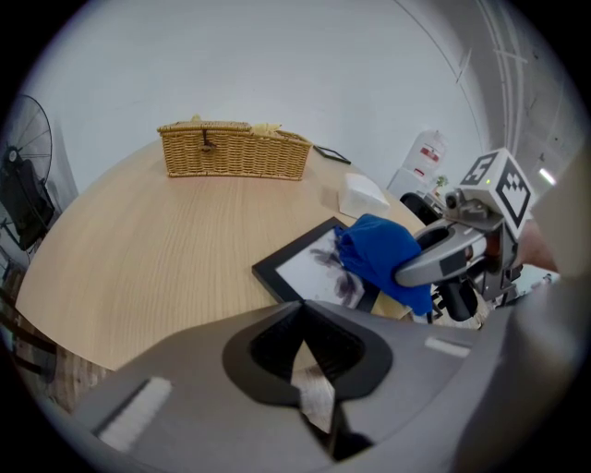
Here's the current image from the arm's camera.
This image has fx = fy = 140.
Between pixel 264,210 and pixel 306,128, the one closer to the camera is pixel 264,210.
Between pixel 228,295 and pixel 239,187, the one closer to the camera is pixel 228,295.
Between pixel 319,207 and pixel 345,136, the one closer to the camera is pixel 319,207.
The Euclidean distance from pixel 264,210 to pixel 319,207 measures 0.105 meters.
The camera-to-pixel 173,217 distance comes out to 0.151 meters.
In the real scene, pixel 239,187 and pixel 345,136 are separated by 1.002 meters, point to point.
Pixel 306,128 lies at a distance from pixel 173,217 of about 0.949 meters.
